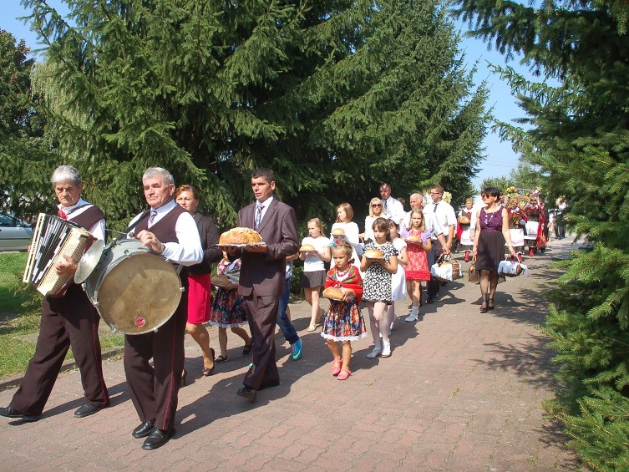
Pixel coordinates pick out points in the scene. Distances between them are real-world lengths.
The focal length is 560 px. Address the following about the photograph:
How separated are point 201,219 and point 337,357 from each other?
2.13 metres

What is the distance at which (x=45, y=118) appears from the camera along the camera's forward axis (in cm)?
864

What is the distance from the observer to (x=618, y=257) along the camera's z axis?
3.06 meters

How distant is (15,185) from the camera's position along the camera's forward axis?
8254 mm

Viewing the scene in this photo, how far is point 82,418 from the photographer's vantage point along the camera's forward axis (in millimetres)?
4926

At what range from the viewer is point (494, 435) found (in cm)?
444

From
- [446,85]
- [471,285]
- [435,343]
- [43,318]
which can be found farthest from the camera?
[446,85]

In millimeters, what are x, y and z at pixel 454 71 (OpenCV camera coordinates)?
(5628, -6603, 22603)

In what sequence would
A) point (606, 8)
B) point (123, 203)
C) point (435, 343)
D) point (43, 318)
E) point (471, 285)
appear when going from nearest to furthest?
point (606, 8) → point (43, 318) → point (435, 343) → point (123, 203) → point (471, 285)

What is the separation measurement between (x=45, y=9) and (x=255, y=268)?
5.71 meters

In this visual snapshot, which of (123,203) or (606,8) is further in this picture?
(123,203)

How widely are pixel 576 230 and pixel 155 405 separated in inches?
132

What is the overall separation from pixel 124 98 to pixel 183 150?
3.62 feet

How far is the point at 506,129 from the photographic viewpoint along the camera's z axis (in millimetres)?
5080

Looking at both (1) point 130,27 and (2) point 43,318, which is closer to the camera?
(2) point 43,318

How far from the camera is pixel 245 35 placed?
973 cm

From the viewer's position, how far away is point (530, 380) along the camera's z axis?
5823mm

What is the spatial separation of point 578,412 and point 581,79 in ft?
7.93

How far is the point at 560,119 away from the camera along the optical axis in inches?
177

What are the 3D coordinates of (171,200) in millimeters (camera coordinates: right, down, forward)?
(-1154, -290, 4528)

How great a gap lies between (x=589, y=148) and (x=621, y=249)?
71 centimetres

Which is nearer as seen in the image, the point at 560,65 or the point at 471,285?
the point at 560,65

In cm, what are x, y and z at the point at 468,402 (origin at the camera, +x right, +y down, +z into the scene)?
(142, 153, 519)
